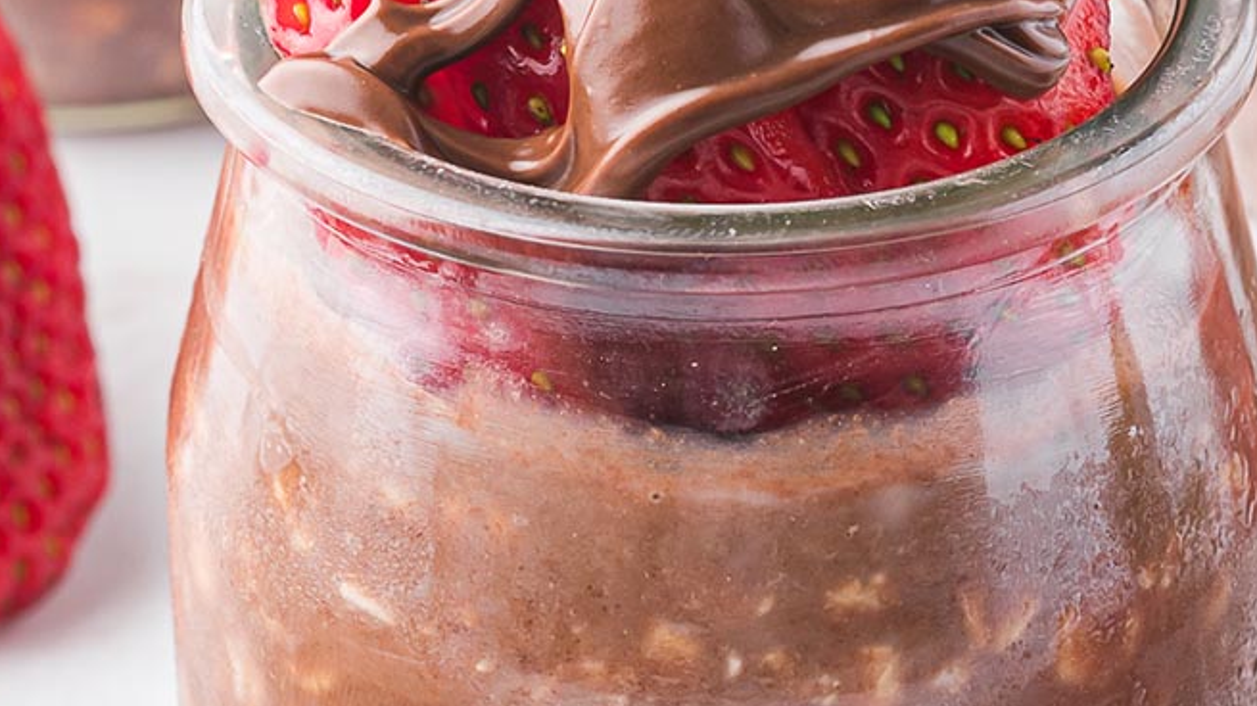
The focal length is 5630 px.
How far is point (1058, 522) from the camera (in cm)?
33.9
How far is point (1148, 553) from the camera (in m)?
0.34
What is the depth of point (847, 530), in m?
0.33
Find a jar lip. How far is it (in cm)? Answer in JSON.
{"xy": [803, 227], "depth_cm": 32.1}
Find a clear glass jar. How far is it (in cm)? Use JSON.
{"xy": [735, 695], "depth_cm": 33.4}
